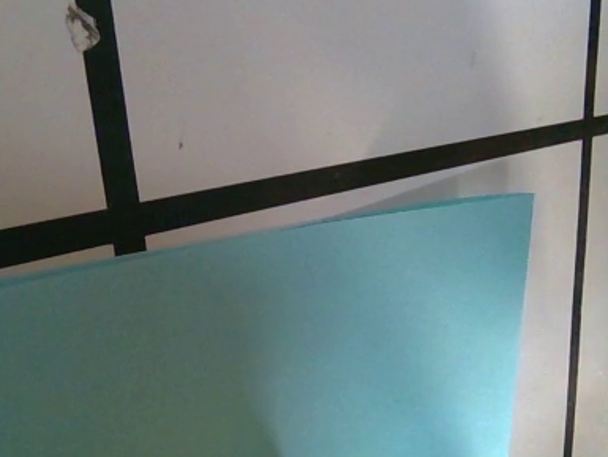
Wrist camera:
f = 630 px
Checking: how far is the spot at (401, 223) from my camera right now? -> around 97 millimetres
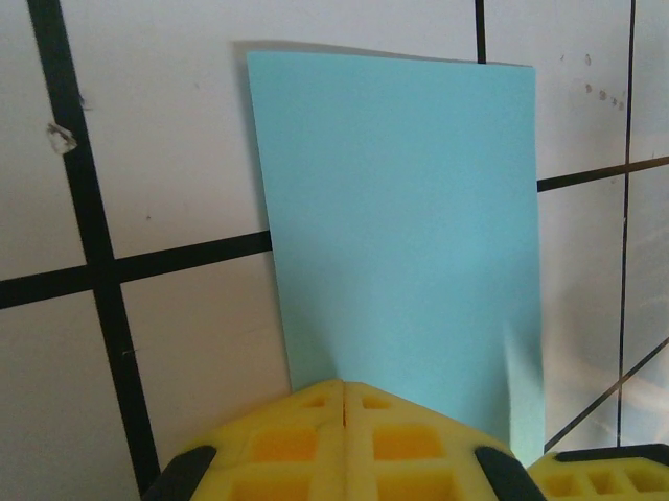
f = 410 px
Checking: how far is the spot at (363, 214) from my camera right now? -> around 94 millimetres
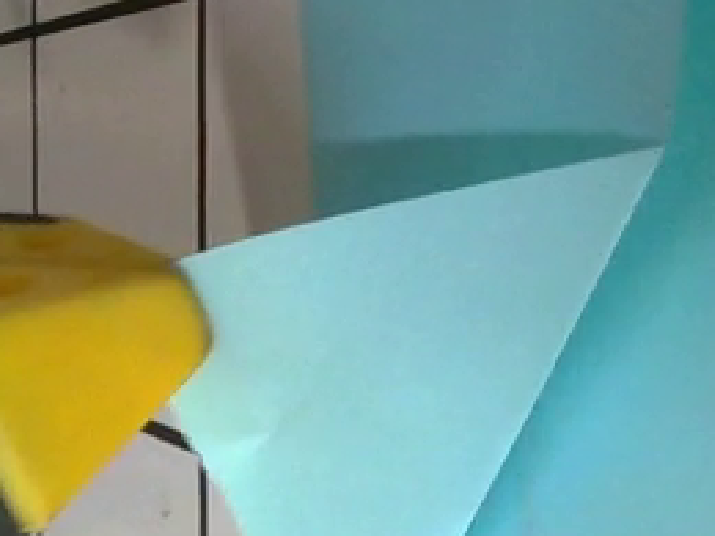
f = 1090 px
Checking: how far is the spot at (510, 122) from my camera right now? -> around 160 millimetres
